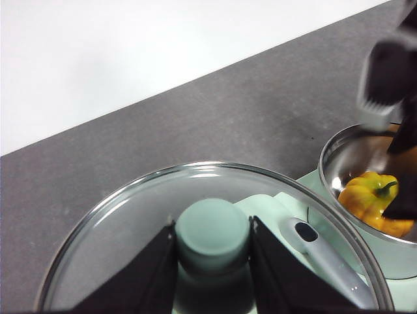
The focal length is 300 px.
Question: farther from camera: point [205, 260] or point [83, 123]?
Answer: Point [83, 123]

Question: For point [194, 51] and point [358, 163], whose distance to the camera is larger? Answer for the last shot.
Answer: Point [194, 51]

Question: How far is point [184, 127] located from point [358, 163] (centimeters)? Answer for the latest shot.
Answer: 32.8 centimeters

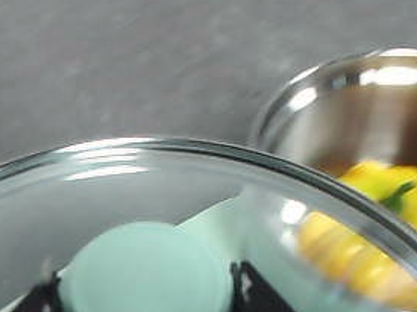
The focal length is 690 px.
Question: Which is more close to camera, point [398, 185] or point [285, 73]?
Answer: Point [398, 185]

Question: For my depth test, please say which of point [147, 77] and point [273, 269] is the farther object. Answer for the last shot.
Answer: Point [147, 77]

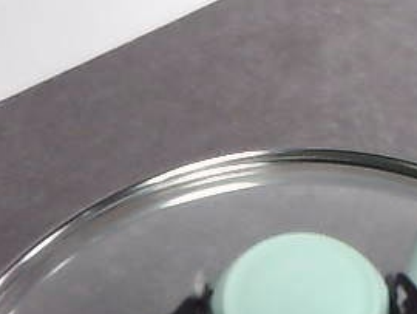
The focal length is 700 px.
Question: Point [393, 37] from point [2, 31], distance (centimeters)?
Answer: 35.6 centimeters

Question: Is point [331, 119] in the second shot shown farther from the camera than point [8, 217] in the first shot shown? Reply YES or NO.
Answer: NO

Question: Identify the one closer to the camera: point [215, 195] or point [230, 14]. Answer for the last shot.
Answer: Point [215, 195]

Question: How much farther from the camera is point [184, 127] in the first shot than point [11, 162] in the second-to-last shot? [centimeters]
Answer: 40.0 centimeters

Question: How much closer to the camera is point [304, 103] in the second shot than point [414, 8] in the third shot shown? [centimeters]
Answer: 35.3 centimeters

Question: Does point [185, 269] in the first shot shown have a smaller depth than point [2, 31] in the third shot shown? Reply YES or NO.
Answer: YES

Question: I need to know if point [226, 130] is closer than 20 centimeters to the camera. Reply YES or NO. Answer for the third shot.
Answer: NO

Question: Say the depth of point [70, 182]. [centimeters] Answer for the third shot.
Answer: 54.0 centimeters

